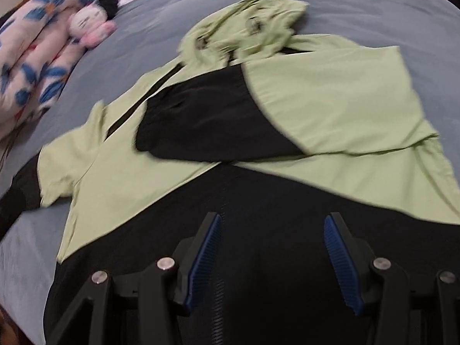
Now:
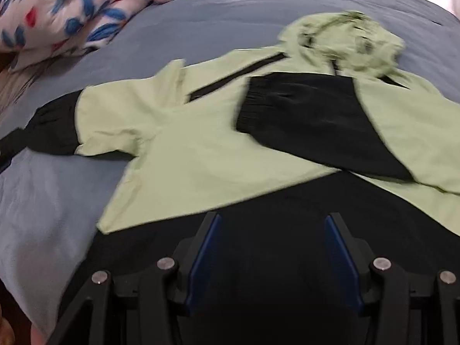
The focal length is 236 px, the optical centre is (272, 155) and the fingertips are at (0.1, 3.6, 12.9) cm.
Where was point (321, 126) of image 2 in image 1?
[204, 126]
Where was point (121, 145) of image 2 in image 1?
[63, 190]
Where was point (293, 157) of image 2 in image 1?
[182, 162]
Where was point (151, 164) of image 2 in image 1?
[81, 199]
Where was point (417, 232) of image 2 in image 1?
[310, 213]
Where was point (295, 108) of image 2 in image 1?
[179, 116]
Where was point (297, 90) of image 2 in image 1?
[186, 97]
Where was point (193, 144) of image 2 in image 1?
[107, 175]
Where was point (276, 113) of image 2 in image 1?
[166, 126]
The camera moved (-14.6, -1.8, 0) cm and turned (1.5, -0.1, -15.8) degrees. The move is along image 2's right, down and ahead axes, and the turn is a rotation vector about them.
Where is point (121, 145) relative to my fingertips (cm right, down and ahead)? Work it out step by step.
Same point in image 1: (63, 190)
Lens distortion: too large to triangulate
Depth ≈ 27.2 cm
Right of the camera ≈ -20.5 cm
Down from the camera ≈ -1.4 cm
Offset = (right, down, depth) − fingertips = (-20.5, -1.4, 27.2) − (0.1, 3.6, 12.9) = (-20.6, -5.0, 14.3) cm
Between the fingers? no
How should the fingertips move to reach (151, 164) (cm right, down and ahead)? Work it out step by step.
Same point in image 1: (81, 199)
Lens distortion: too large to triangulate
Depth ≈ 26.9 cm
Right of the camera ≈ -15.2 cm
Down from the camera ≈ 1.1 cm
Offset = (right, down, depth) − fingertips = (-15.2, 1.1, 26.9) − (0.1, 3.6, 12.9) = (-15.3, -2.5, 14.0) cm
Between the fingers? no
